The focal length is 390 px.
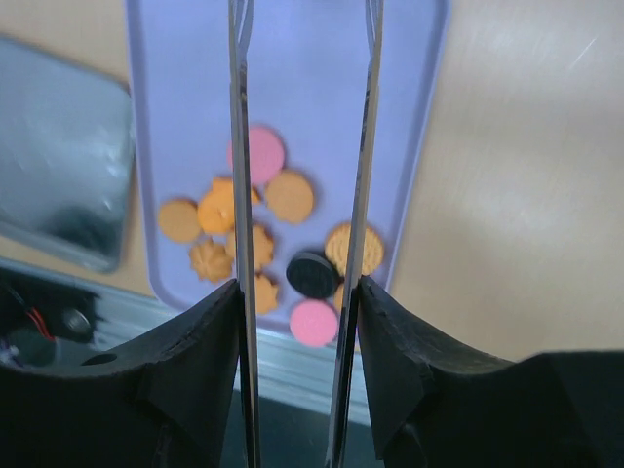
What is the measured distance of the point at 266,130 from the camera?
292 millimetres

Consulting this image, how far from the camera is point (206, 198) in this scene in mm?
314

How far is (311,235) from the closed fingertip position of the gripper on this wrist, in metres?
0.177

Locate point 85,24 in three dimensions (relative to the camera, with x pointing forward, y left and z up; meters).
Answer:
(0.288, 0.173, 0.161)

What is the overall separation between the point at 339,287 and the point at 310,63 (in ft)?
0.573

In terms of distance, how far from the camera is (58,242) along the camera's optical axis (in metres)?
0.378

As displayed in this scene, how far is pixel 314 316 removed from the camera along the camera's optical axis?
0.347 meters

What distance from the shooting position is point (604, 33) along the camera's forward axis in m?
0.237

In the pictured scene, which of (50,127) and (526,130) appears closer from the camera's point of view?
(526,130)

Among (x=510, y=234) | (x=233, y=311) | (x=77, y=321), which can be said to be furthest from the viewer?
(x=77, y=321)

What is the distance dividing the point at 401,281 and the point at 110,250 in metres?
0.276

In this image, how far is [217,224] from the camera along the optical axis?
320mm

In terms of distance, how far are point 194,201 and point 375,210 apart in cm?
15.5

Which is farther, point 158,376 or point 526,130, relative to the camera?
point 526,130

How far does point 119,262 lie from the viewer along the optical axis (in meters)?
0.373

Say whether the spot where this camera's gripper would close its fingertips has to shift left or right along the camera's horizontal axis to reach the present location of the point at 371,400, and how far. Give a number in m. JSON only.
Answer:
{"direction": "right", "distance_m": 0.022}

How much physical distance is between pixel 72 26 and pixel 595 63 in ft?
1.216

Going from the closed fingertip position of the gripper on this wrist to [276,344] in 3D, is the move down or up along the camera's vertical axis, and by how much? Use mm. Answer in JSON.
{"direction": "down", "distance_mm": 89}

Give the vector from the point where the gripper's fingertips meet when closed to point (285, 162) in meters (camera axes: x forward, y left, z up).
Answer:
(0.155, 0.017, 0.078)

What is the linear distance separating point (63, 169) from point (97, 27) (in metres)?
0.127

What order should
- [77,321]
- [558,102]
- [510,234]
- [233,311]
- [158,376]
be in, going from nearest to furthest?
[158,376], [233,311], [558,102], [510,234], [77,321]

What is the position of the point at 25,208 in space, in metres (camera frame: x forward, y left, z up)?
(0.368, 0.278, 0.028)

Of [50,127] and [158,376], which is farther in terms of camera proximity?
[50,127]

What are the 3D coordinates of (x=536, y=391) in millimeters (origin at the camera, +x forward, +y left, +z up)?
(34, -20, -14)

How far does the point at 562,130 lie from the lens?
263 millimetres

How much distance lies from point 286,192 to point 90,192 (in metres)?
0.189

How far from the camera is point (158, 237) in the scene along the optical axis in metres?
0.354
